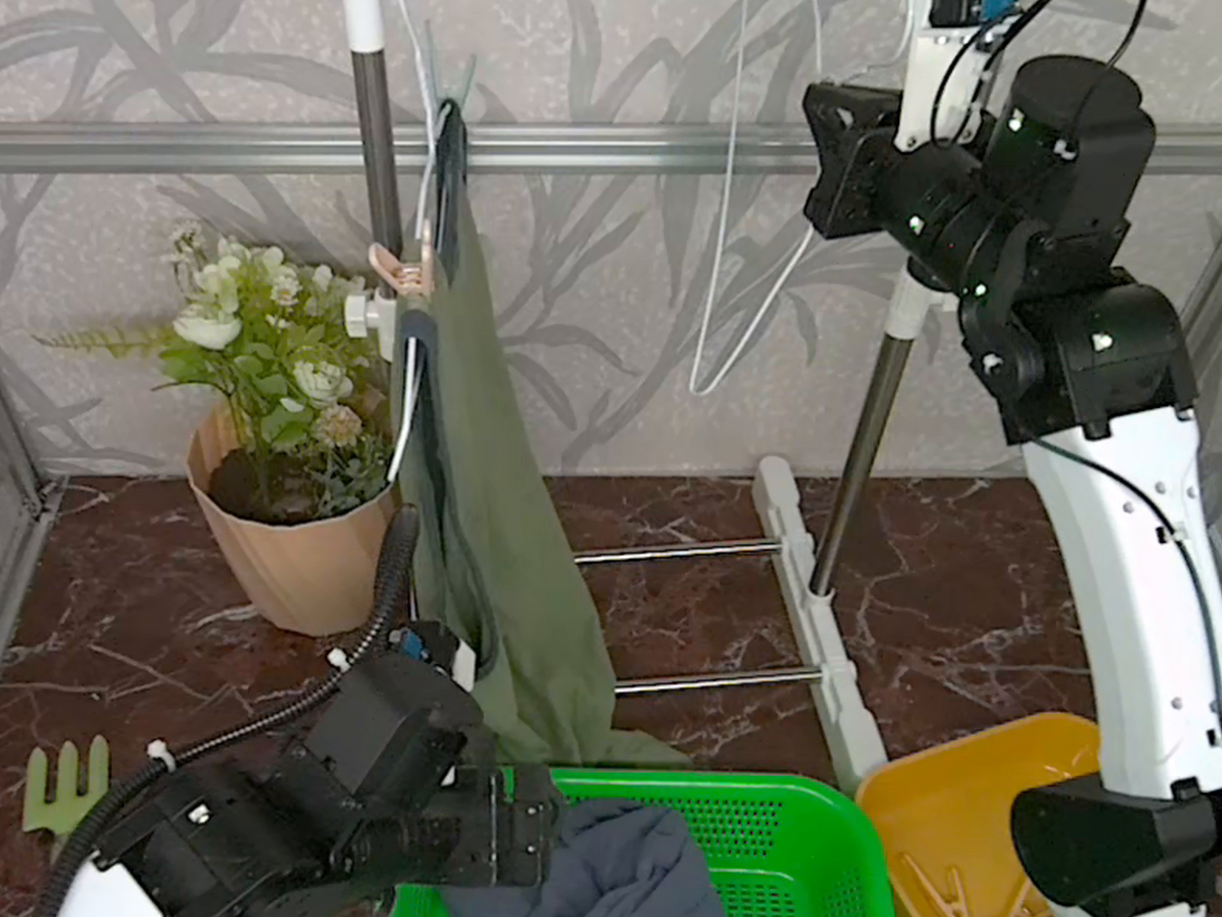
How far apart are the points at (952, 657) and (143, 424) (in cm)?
85.6
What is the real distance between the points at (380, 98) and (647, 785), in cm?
53.2
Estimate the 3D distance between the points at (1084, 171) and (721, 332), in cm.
63.6
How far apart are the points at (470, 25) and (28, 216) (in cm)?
43.5
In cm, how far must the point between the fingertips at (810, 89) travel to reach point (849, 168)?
11.0
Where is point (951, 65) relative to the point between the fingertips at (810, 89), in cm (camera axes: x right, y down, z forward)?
3.5, 4.7, -13.6
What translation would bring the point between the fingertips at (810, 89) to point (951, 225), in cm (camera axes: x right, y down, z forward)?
4.8, 11.5, -10.2
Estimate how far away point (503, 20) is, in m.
0.904
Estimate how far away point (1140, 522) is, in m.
0.527
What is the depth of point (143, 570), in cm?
116.3
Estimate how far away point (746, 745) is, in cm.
102.4
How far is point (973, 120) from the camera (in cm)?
59.9
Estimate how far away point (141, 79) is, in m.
0.933
